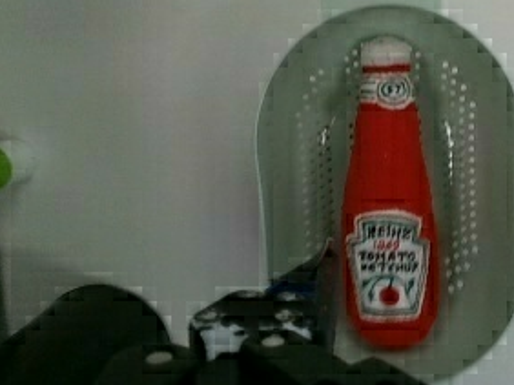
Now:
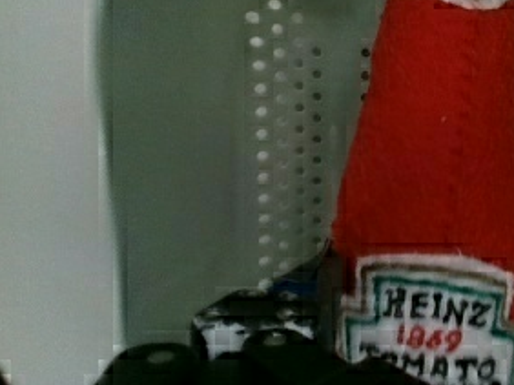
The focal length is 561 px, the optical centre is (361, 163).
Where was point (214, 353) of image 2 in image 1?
on the gripper
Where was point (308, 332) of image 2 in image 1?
on the gripper
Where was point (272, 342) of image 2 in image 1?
on the gripper
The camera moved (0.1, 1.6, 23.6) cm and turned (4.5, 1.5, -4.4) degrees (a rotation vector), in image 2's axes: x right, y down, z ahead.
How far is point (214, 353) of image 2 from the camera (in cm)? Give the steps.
Same point in image 1: it moves with the camera, so can't triangulate
Estimated depth ≈ 10.5 cm
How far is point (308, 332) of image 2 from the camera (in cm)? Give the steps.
Same point in image 1: it moves with the camera, so can't triangulate
Estimated depth ≈ 10.7 cm
